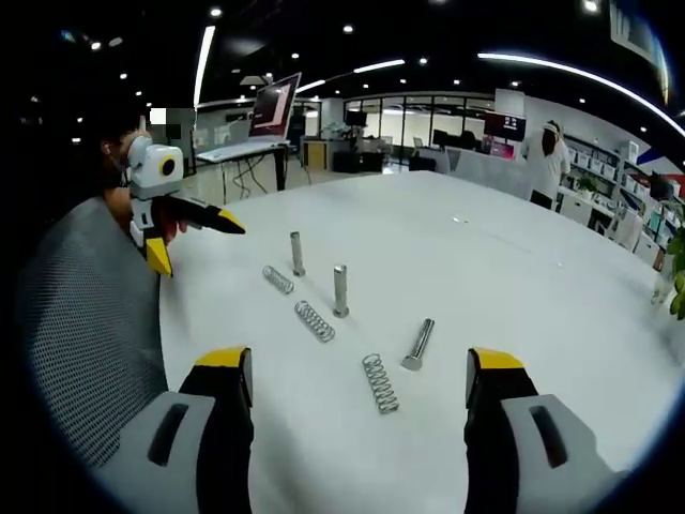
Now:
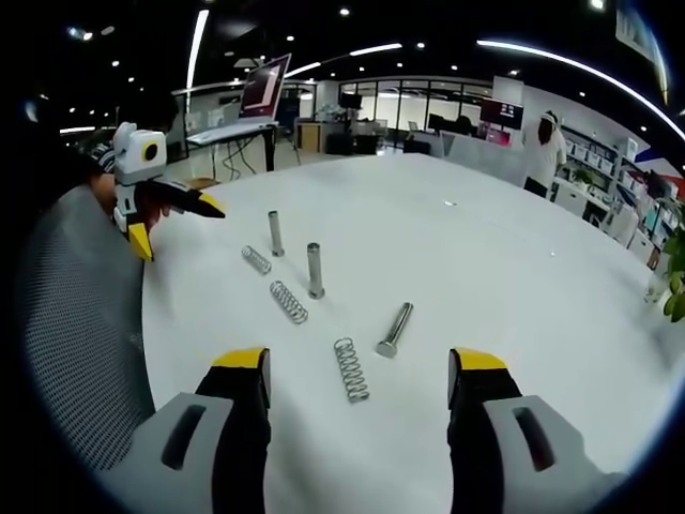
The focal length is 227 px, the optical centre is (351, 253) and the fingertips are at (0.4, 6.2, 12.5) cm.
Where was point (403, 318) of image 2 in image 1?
[426, 333]
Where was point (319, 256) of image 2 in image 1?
[345, 277]
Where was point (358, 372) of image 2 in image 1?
[386, 385]
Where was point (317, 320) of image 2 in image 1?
[343, 338]
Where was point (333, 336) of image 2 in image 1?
[360, 353]
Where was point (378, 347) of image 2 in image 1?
[404, 361]
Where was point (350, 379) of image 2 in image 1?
[380, 393]
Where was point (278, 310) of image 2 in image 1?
[304, 328]
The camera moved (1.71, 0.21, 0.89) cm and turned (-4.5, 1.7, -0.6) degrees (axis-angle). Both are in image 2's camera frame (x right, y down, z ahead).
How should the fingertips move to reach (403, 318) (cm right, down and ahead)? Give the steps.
Same point in image 1: (426, 333)
Lens distortion: too large to triangulate
Depth by eye ~ 20.2 cm
Right of the camera ~ 4.9 cm
Down from the camera ~ 6.0 cm
From the fingertips = (right, down, depth) - fingertips = (4.9, 6.0, 20.2) - (0.4, 6.2, 12.5) = (4.5, -0.2, 7.7) cm
If I closed now, would that point be between the fingertips? no
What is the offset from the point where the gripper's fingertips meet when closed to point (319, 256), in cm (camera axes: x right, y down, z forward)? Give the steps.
Same point in image 1: (345, 277)
Lens distortion: small
With the camera's turn undone = (345, 277) rotated by (4.5, -1.7, 0.6) degrees = (338, 259)
Disparity in x = 338 - 319 = 19 px
Pixels from centre = 338 - 351 = -13 px
Depth = (focal length * move right - pixels from centre * move ahead) / disparity = (227 * 1.71 - (-13) * 0.89) / 19 = (388.17 - (-11.57)) / 19 = 399.74 / 19 = 21.0 cm
Right of the camera = (x - centre x) * depth / focal length = (319 - 351) * 21.0 / 227 = -3.0 cm
Down from the camera = (y - centre y) * depth / focal length = (256 - 253) * 21.0 / 227 = 0.3 cm
From the fingertips = (right, down, depth) - fingertips = (-3.0, 0.3, 21.0) - (0.4, 6.2, 12.5) = (-3.4, -5.9, 8.5) cm
If I closed now, would that point be between the fingertips? no
